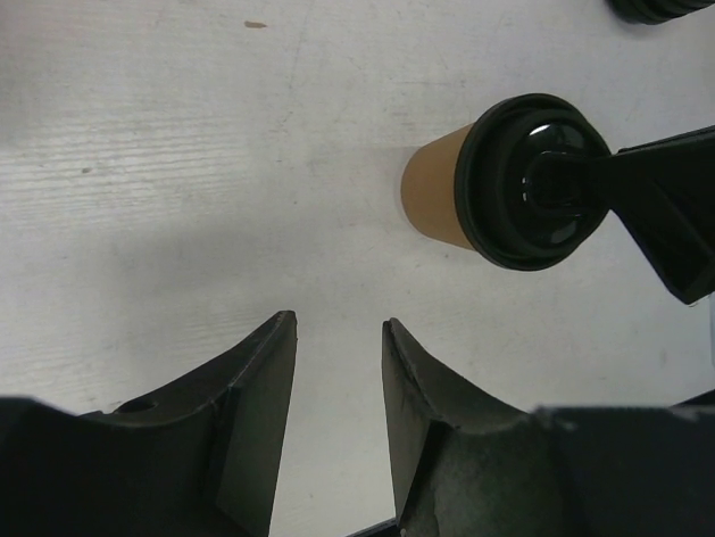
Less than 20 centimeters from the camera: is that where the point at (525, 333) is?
No
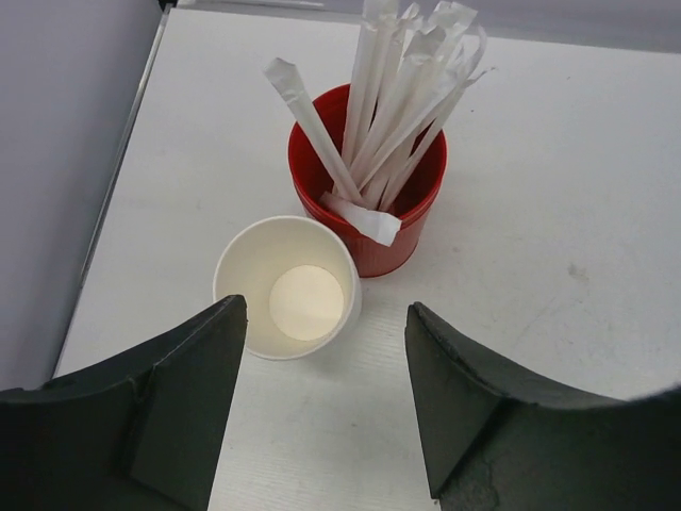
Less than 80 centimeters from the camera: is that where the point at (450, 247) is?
Yes
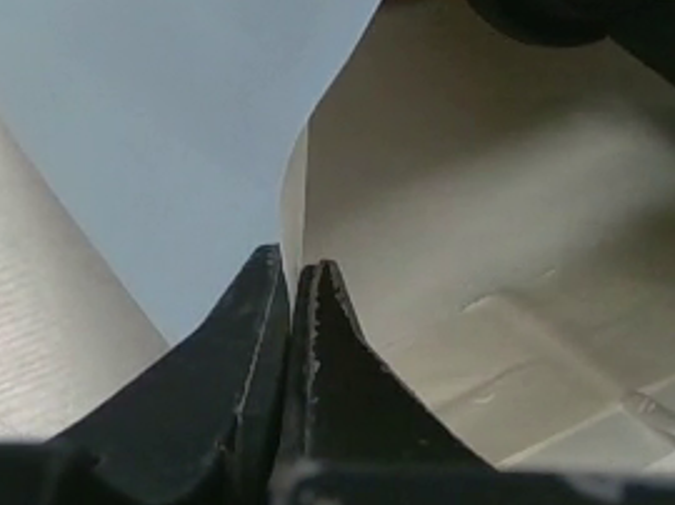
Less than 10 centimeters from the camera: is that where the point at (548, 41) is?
No
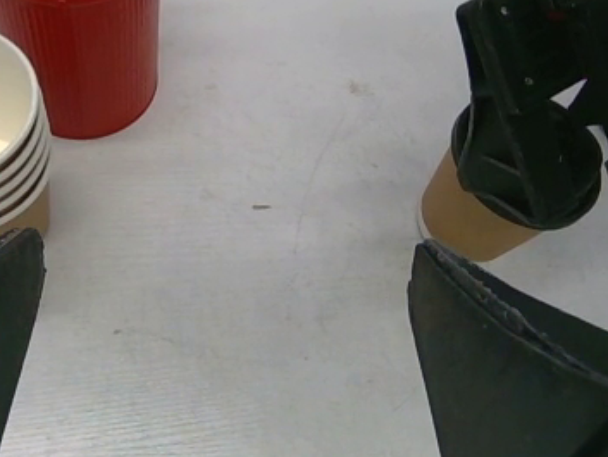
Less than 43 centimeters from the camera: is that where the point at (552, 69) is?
Yes
